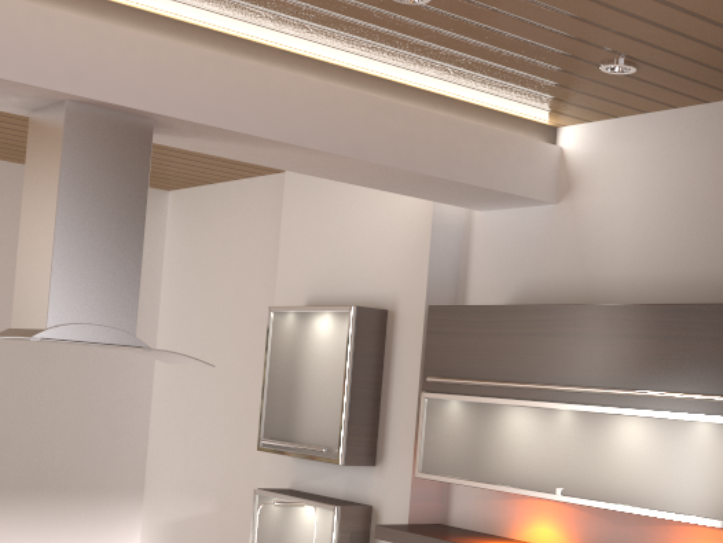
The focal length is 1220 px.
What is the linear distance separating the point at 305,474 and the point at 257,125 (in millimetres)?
1931

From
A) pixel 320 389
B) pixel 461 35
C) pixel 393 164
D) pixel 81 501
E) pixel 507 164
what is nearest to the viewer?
pixel 461 35

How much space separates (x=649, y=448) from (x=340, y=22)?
1.43 m

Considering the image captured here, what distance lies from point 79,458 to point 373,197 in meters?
2.40

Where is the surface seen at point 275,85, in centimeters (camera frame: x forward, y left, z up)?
(356, 24, 53)

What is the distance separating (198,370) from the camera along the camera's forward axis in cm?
614

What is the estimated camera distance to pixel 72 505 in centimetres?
624

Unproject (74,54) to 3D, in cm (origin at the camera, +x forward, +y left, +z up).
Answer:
(322, 72, 55)

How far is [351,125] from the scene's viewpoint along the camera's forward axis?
12.2 feet

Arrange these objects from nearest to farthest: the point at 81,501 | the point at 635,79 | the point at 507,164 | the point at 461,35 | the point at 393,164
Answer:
the point at 461,35 < the point at 635,79 < the point at 393,164 < the point at 507,164 < the point at 81,501

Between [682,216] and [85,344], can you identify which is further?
[682,216]

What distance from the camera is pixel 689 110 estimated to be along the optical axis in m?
3.78

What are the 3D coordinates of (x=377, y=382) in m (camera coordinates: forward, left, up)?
(4.64, -0.06, -0.42)

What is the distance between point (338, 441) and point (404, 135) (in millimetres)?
1300

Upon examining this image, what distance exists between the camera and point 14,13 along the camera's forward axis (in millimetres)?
3130

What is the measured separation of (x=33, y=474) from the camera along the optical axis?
614 centimetres

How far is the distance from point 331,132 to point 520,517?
58.9 inches

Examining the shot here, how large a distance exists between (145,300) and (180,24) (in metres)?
3.27

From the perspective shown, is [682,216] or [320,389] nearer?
[682,216]

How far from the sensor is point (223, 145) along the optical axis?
3699mm

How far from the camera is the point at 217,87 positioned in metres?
3.45

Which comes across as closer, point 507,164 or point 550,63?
point 550,63

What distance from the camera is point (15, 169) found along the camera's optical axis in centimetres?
615
